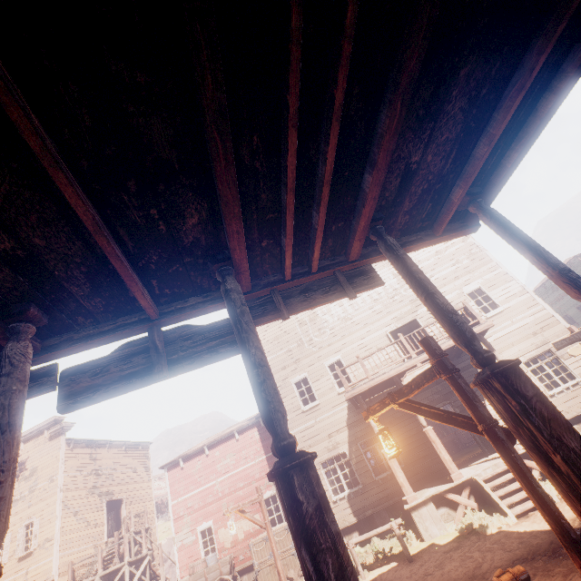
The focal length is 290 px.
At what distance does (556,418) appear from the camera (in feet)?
7.47

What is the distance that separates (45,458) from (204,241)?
968 inches

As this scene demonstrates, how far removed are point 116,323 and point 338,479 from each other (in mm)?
19511

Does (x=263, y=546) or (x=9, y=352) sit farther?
(x=263, y=546)

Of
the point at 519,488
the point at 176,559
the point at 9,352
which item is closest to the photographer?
the point at 9,352

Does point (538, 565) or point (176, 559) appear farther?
point (176, 559)

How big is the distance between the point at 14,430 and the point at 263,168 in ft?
9.66

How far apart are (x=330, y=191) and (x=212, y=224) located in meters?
1.33

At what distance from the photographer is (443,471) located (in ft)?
38.8

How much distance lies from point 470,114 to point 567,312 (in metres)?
42.8

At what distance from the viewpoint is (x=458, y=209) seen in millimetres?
4262

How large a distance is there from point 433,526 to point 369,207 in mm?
10694

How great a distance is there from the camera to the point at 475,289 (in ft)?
48.7

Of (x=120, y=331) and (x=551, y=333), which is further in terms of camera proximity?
(x=551, y=333)

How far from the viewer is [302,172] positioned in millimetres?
2861

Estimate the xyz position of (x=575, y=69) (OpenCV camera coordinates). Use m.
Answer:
(2.89, -2.24, 2.95)

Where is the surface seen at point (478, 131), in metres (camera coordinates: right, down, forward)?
(2.17, -1.84, 3.35)

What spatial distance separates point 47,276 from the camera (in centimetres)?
271

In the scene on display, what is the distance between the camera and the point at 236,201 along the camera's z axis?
8.63 ft

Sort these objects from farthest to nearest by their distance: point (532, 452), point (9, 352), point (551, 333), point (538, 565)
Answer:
point (551, 333)
point (538, 565)
point (9, 352)
point (532, 452)

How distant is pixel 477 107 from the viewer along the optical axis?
309 centimetres

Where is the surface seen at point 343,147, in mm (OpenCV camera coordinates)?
(519, -1398, 2840)

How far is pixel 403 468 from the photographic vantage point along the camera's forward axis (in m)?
12.3
